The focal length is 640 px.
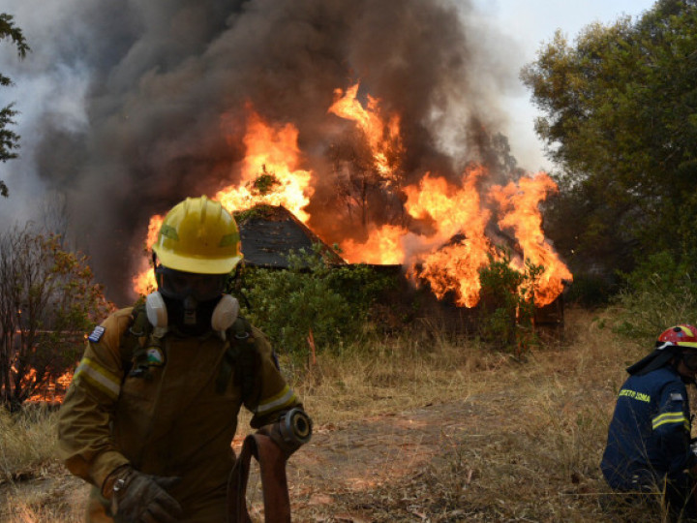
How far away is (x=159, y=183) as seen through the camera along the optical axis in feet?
65.8

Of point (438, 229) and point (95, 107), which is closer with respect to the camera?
point (438, 229)

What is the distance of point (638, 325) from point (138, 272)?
1474cm

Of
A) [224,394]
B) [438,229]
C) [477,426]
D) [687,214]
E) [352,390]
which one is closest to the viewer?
[224,394]

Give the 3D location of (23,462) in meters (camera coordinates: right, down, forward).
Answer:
(-3.42, 2.12, 6.86)

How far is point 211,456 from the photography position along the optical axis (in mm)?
2552

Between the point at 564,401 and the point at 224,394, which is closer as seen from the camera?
the point at 224,394

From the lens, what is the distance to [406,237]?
15020 millimetres

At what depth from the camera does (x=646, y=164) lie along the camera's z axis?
12982mm

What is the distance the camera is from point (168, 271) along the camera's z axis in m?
2.47

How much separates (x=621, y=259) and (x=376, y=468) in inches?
832

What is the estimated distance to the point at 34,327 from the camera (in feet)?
29.9

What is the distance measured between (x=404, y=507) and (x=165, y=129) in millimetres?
18529

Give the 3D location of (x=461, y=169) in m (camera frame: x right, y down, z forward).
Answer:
(3.22, -2.64, 18.27)

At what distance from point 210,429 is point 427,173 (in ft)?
52.8

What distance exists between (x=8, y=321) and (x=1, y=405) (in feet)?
3.82

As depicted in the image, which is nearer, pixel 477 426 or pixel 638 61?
pixel 477 426

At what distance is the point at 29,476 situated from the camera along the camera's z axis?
6.54m

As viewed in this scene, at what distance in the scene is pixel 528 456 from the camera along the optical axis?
16.7 ft

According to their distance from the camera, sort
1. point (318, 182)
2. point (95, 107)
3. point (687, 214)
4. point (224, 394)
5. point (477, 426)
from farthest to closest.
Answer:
point (95, 107) > point (318, 182) > point (687, 214) > point (477, 426) > point (224, 394)

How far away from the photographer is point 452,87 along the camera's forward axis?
69.3ft

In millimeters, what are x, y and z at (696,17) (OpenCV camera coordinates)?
(6584, -4606, 12009)

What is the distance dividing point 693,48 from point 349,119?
1085 cm
